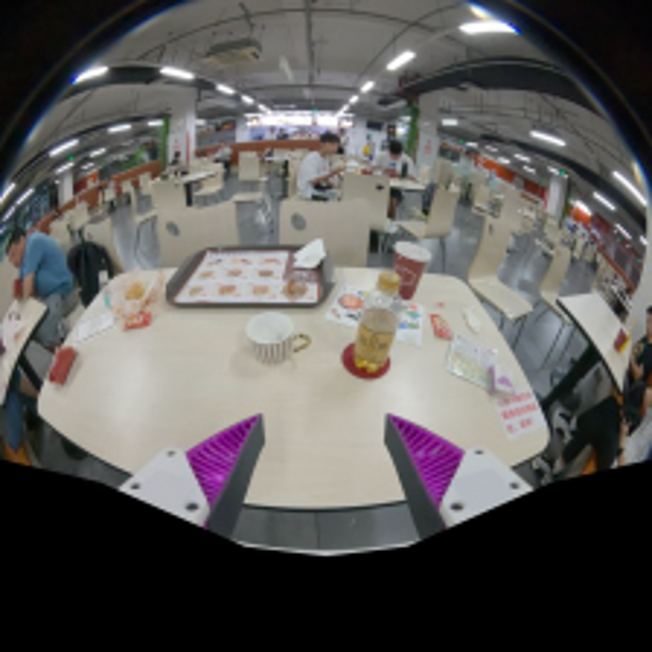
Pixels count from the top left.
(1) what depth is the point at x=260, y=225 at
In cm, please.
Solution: roughly 301 centimeters
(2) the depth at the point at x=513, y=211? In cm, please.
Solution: roughly 257 centimeters
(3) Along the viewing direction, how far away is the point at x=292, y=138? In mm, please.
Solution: roughly 5618 millimeters
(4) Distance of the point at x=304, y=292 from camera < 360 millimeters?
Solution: no
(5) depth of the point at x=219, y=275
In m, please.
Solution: roughly 0.63 meters
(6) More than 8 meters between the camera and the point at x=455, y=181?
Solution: no
